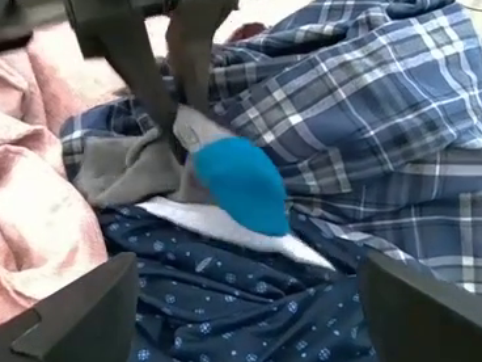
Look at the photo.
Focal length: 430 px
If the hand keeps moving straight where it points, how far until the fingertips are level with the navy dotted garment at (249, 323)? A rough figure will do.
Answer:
6 cm
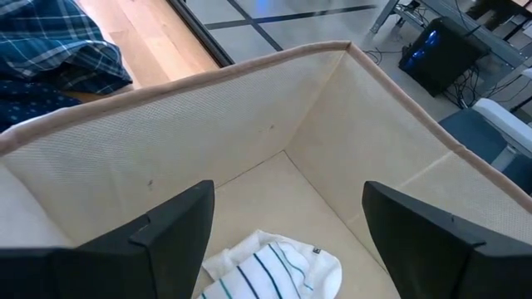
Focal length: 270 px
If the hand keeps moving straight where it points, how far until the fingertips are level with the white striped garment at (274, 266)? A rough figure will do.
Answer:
12 cm
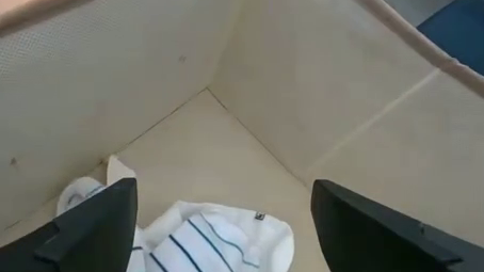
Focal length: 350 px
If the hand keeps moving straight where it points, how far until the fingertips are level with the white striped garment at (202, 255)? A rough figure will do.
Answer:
12 cm
